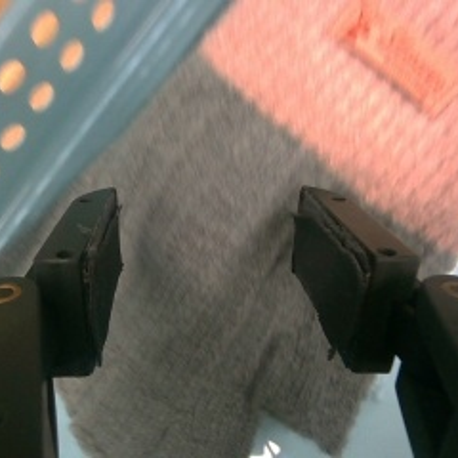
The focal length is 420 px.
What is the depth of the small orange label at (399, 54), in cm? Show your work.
Real size: about 1.6 cm
Edge pixels: (383, 74), (416, 34)
Apparent size = sqrt((416 - 383)^2 + (74 - 34)^2) = 52 px
Depth = focal length * real size / apparent size = 420 * 1.6 / 52 = 12.9 cm
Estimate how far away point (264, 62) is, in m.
0.14
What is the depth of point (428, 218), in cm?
12.2
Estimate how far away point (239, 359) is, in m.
0.13
